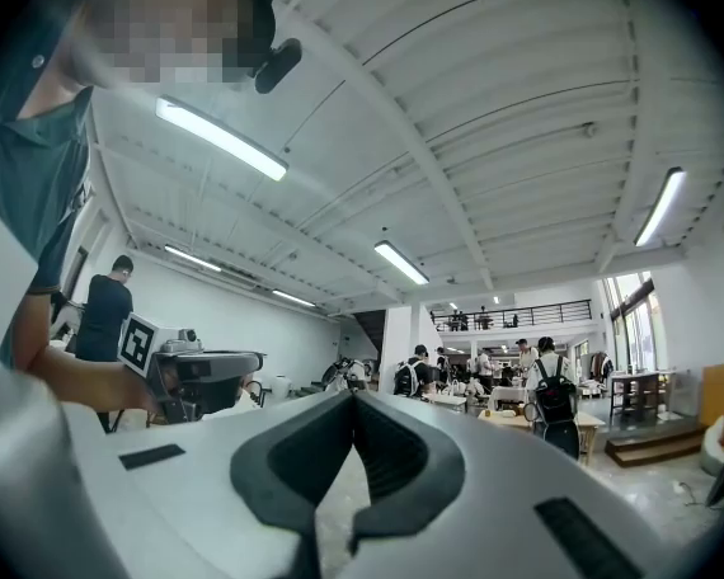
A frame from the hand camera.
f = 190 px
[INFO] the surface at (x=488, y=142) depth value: 111 centimetres
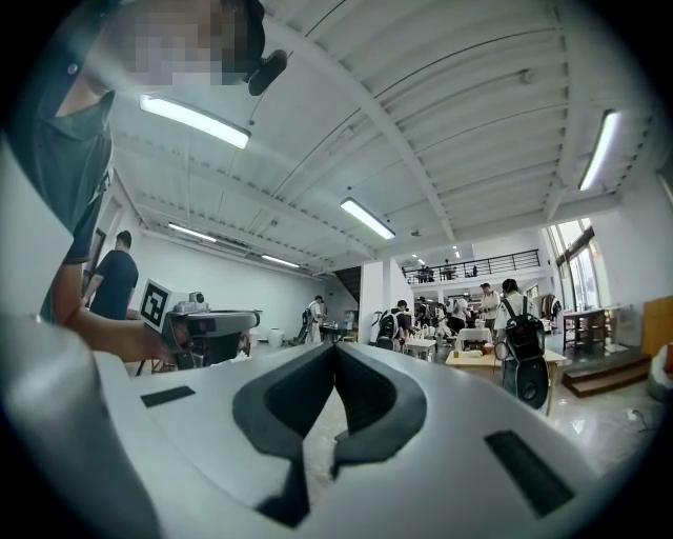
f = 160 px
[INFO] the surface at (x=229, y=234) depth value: 316 centimetres
